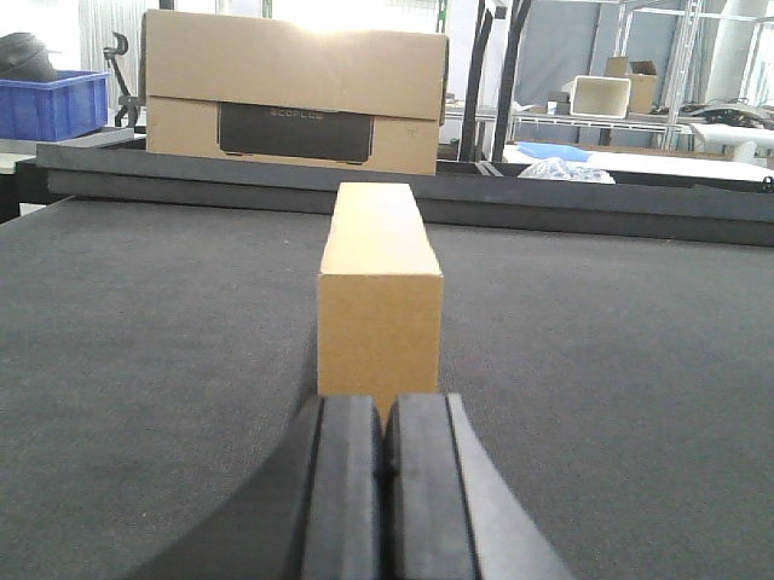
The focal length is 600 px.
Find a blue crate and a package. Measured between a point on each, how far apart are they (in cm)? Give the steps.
Blue crate: pixel (47, 102), depth ≈ 158.0 cm
Package: pixel (376, 291), depth ≈ 25.9 cm
Offset in the image plane ≈ 96.4 cm
Depth offset = 158.0 - 25.9 = 132.1 cm
Straight-line distance = √(offset in the image plane² + depth offset²) = √(96.4² + 132.1²) = 163.5 cm
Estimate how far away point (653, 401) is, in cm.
48.7
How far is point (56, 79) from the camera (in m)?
1.749
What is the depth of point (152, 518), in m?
0.321
